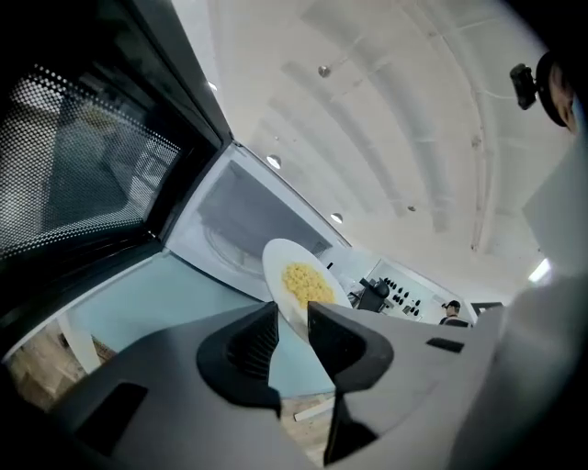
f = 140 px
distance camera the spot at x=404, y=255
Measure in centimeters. 368.4 centimeters
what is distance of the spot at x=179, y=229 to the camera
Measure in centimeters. 21.3 centimeters
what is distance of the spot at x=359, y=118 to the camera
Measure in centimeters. 225.4 centimeters
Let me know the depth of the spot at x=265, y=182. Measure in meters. 0.239 meters
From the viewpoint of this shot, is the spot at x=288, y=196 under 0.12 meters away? no
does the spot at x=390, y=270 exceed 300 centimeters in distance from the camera yes
